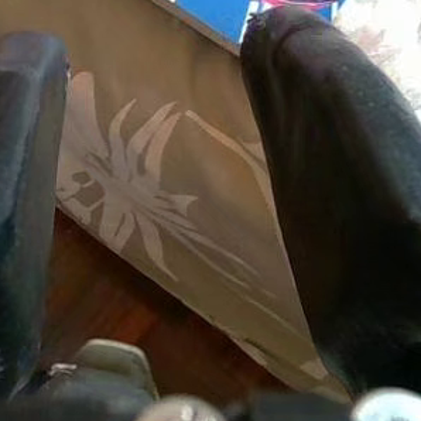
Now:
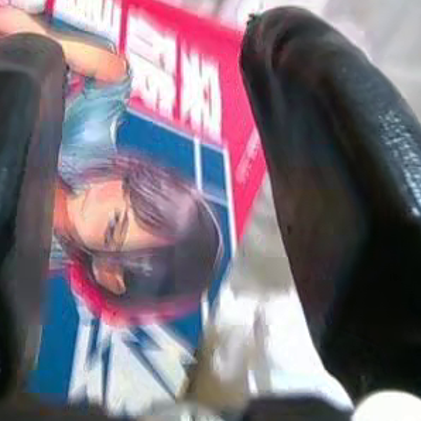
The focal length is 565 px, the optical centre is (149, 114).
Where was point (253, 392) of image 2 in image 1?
hidden
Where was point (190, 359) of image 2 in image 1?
hidden
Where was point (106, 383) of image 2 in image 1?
hidden
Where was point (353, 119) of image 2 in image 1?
on the gripper
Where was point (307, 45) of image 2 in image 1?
on the gripper
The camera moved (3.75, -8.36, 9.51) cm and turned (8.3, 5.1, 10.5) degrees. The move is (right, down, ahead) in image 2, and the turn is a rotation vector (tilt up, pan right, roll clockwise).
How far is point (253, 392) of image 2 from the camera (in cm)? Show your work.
In image 1: hidden, so can't triangulate
Depth by eye ~ 16.2 cm
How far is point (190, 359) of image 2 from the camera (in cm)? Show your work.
In image 1: hidden, so can't triangulate
Depth by eye ~ 16.8 cm
